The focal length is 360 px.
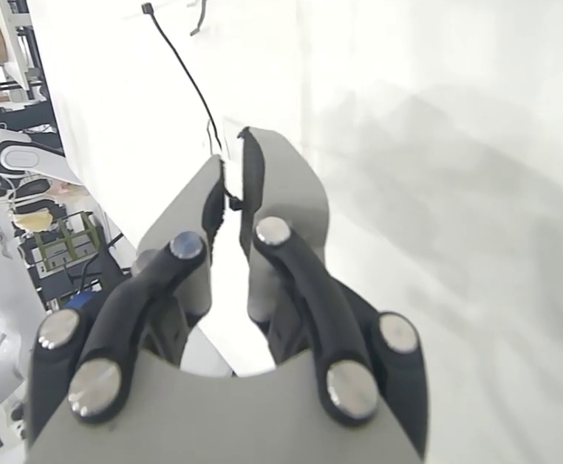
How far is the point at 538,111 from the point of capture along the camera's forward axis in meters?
0.09

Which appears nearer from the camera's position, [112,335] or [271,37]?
[112,335]

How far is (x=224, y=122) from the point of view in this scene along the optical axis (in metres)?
0.19

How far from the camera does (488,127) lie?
0.333 feet

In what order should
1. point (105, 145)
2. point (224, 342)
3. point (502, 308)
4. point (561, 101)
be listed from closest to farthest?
point (561, 101) < point (502, 308) < point (224, 342) < point (105, 145)

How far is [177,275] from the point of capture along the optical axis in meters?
0.08

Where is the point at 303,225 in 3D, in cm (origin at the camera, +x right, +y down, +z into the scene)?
(0.6, -0.3, 10.2)

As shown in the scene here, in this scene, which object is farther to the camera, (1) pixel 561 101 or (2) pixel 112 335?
(1) pixel 561 101

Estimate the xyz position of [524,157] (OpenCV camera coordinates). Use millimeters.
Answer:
(66, -22, 100)

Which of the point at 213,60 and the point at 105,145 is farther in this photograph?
the point at 105,145

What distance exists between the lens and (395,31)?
10.5cm

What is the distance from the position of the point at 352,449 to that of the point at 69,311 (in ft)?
0.19

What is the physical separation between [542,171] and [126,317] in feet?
0.36

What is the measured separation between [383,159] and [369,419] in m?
0.09

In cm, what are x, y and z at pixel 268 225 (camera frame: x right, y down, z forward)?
(-0.3, -0.3, 9.2)

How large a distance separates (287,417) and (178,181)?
0.24 m

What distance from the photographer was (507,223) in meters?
0.11

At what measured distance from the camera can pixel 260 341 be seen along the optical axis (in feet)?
0.86

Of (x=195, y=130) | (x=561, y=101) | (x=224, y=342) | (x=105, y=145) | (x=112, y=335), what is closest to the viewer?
(x=112, y=335)

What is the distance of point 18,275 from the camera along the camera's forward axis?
1.939 feet

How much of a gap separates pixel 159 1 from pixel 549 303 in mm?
246

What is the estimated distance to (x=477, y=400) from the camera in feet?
0.49
